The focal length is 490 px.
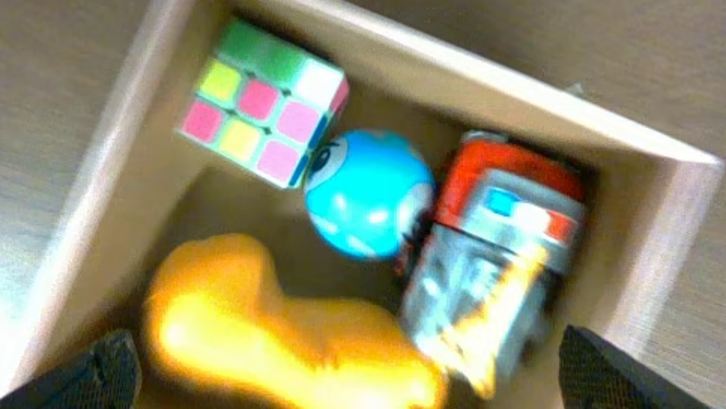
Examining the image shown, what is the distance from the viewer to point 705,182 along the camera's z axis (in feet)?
0.85

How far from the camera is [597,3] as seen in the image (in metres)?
0.26

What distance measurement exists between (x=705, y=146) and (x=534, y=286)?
0.14 m

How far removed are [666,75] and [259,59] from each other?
209 millimetres

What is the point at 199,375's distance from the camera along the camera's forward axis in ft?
0.69

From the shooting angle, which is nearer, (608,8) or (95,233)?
(95,233)

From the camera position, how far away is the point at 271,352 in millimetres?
203

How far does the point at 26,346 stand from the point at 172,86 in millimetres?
110

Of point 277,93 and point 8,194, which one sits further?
point 8,194

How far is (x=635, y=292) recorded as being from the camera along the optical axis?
16.8 cm

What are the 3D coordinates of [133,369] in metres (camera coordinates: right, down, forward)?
(-0.046, 0.033, 0.097)

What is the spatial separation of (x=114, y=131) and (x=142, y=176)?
32 mm

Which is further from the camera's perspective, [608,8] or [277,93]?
[608,8]

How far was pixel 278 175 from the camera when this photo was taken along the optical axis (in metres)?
0.21

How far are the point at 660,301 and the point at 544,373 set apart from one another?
104mm

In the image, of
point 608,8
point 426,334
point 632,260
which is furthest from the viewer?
point 608,8

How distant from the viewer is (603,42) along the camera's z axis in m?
0.26

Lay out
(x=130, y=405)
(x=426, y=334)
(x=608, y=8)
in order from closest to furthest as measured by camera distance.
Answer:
(x=130, y=405) → (x=426, y=334) → (x=608, y=8)

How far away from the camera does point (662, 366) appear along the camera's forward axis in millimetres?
262

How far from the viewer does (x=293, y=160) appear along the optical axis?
207 millimetres

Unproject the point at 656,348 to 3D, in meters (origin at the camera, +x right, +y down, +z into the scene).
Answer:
(0.150, 0.073, 0.262)

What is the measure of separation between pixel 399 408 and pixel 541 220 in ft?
0.32

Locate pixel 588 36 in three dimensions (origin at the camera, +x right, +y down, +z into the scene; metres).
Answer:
(0.119, -0.089, 0.259)
